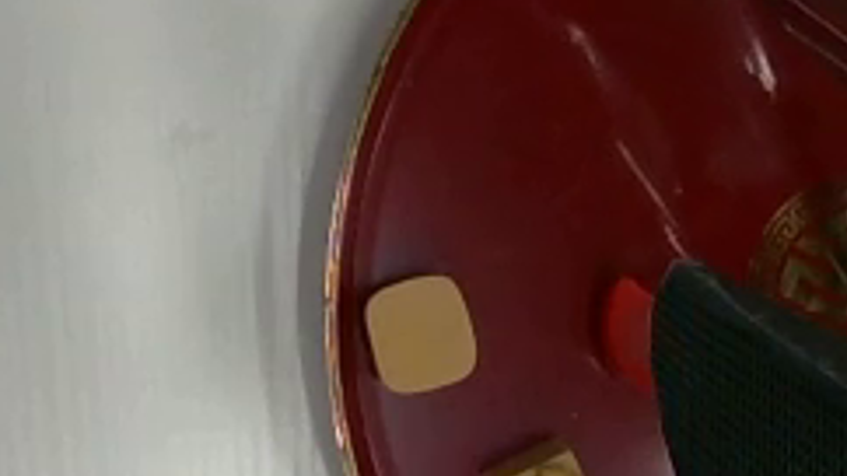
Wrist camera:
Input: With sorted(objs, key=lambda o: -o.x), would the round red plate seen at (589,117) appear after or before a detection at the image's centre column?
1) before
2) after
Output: 1
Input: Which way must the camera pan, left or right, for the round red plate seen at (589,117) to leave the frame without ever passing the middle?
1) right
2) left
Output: 2
